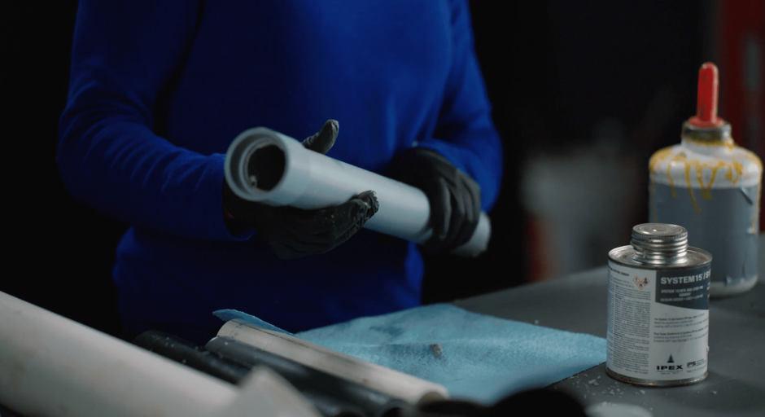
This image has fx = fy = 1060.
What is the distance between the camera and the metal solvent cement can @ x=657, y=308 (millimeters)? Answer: Estimated at 870 millimeters.
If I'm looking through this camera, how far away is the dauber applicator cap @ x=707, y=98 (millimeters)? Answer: I'd estimate 1114 millimeters.
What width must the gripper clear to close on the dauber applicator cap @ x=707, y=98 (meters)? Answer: About 0.020 meters.
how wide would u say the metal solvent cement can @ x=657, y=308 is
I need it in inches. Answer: About 3.3 inches.
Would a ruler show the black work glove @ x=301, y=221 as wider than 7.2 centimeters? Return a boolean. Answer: true
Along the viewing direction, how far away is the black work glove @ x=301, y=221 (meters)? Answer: About 0.980 meters.
